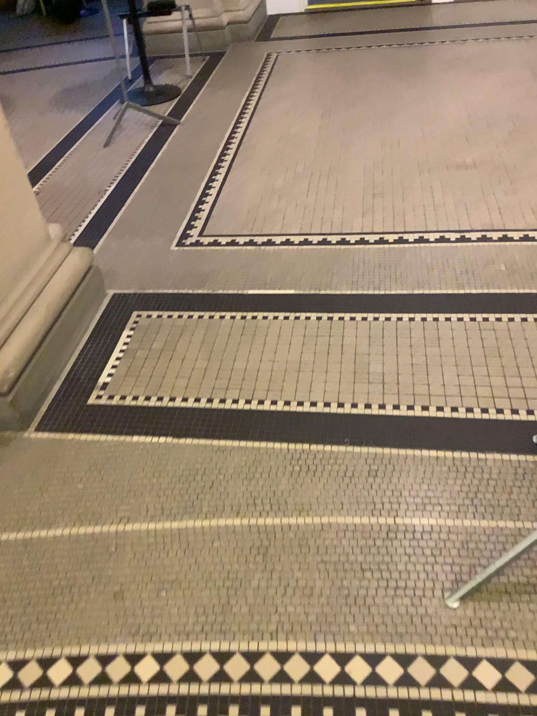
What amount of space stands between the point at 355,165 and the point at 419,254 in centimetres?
90

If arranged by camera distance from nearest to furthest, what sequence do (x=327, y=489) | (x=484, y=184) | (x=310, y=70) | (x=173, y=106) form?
1. (x=327, y=489)
2. (x=484, y=184)
3. (x=173, y=106)
4. (x=310, y=70)

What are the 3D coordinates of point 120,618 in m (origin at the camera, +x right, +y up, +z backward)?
(-0.33, -0.59, -1.31)

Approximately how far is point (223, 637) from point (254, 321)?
1108 mm

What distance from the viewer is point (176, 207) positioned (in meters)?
2.85

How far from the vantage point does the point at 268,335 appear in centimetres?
203

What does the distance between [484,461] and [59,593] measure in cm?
110

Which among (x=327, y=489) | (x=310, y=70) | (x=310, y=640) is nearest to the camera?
(x=310, y=640)

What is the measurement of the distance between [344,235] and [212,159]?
1138 millimetres

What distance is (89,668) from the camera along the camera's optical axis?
4.03 ft

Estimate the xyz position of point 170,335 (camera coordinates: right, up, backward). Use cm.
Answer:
(-34, 5, -209)

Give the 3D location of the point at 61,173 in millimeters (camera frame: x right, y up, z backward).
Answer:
(-1158, 996, -3332)

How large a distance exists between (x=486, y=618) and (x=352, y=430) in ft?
1.95

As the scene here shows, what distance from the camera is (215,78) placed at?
14.9 feet

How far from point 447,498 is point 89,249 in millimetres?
1850

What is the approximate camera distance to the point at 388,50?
4641 mm

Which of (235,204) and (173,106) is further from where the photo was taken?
(173,106)

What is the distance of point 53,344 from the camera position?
195cm

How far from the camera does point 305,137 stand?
3.39 m

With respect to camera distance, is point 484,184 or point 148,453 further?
point 484,184

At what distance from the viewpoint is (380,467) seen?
157 centimetres

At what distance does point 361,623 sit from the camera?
125 cm

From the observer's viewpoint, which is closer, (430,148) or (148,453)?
(148,453)
